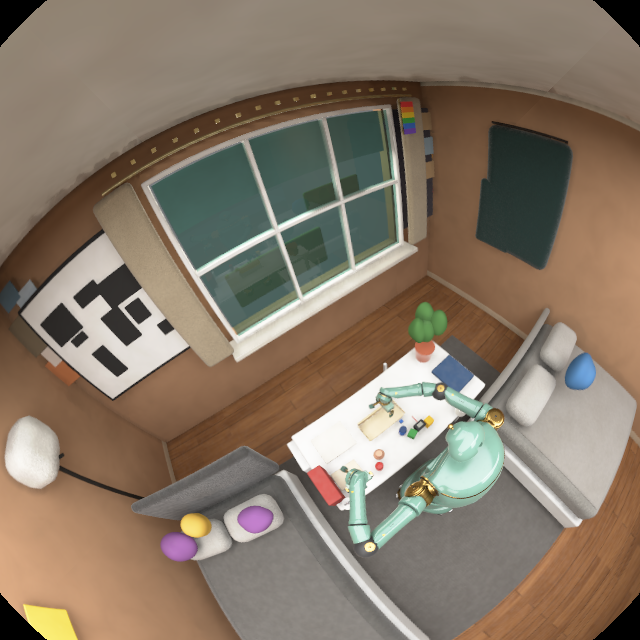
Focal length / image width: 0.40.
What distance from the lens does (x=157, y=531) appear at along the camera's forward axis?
1.289m

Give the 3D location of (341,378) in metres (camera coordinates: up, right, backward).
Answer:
(-0.625, 0.230, -2.654)

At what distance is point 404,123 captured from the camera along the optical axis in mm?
1573

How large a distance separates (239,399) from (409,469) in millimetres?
1959

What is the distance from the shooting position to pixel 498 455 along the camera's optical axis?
73.9 centimetres

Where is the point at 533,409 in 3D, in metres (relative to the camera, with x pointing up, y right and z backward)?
(-0.642, 1.532, -1.284)

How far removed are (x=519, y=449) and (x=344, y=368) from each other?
6.345ft

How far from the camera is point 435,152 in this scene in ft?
6.930

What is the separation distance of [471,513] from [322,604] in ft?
4.480

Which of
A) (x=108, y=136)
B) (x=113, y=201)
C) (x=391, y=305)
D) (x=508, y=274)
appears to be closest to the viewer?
(x=108, y=136)

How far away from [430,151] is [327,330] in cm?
234.5

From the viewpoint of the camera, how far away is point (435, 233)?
112.69 inches

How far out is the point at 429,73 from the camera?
1059 millimetres

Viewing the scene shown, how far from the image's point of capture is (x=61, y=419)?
1.093 m

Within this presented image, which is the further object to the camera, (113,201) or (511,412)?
(511,412)

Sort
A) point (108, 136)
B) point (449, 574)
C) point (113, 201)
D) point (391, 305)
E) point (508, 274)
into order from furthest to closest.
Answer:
point (391, 305) > point (508, 274) > point (449, 574) > point (113, 201) > point (108, 136)

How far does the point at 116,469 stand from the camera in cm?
139.1

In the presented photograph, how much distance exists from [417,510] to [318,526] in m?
1.073

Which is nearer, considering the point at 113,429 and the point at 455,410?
the point at 455,410

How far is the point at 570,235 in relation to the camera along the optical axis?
4.334 ft

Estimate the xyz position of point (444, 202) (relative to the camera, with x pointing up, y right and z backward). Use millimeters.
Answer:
(1347, 1427, -2451)

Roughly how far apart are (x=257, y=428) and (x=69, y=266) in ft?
7.388

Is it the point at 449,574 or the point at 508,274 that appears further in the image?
the point at 508,274
